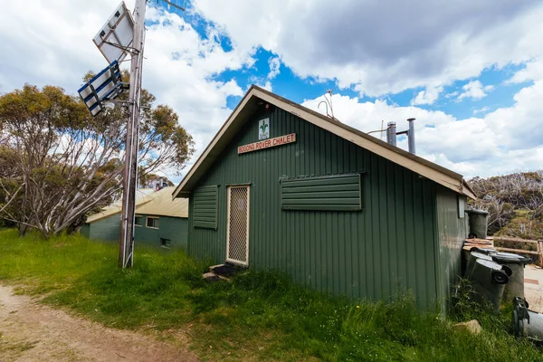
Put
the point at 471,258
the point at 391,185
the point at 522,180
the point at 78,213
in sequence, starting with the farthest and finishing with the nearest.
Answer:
the point at 522,180 → the point at 78,213 → the point at 471,258 → the point at 391,185

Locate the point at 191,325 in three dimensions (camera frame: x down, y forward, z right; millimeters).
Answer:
(2387, 4219, -1325)

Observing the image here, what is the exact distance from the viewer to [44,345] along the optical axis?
3646 millimetres

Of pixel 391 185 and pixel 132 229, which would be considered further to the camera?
pixel 132 229

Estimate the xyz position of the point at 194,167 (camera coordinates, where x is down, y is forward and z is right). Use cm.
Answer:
(-42, 820, -249)

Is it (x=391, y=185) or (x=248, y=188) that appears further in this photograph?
(x=248, y=188)

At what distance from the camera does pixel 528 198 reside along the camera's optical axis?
1992 cm

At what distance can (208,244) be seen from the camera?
809 cm

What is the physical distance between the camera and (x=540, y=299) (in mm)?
5914

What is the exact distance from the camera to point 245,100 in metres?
6.67

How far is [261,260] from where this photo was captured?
651 centimetres

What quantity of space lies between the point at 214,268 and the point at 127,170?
356 centimetres

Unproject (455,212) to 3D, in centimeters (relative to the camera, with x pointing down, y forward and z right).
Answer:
(74, 602, 435)

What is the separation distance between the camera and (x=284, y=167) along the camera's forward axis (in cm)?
618

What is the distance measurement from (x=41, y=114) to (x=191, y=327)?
12814 millimetres

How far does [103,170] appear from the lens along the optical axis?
16.4 m

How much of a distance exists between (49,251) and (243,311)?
9179mm

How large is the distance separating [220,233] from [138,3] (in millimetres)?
7089

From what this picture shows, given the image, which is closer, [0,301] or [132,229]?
[0,301]

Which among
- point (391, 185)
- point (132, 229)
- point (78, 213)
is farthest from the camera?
point (78, 213)

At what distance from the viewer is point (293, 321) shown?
13.5ft

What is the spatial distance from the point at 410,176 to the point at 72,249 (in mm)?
11579

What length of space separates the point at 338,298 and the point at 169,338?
3.01m
